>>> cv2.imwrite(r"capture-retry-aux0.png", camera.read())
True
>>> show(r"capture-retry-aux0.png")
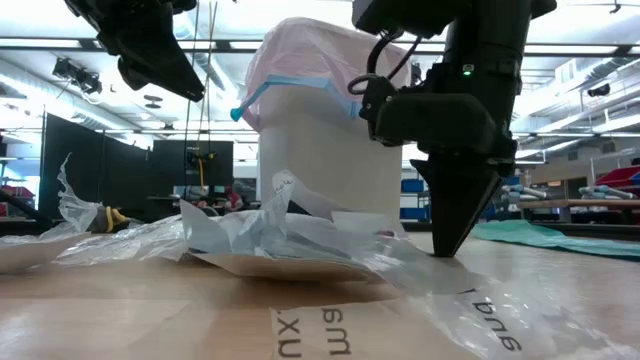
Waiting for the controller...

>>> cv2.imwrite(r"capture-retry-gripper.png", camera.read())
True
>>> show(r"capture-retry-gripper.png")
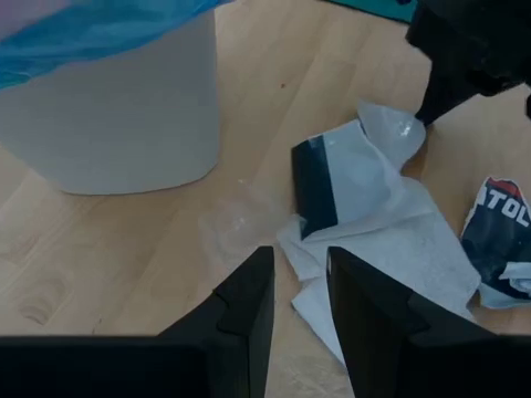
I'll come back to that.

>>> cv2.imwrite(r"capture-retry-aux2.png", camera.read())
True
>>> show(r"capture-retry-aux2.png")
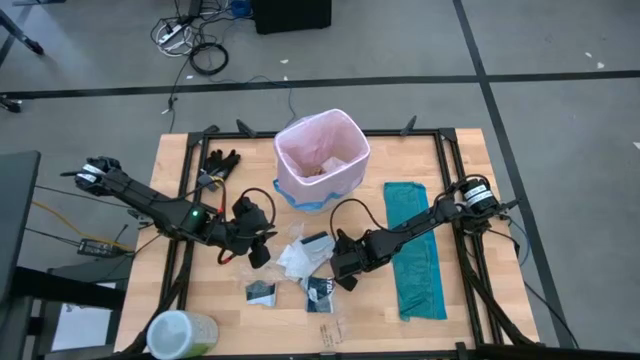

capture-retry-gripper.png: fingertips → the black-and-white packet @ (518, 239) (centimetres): 22.5
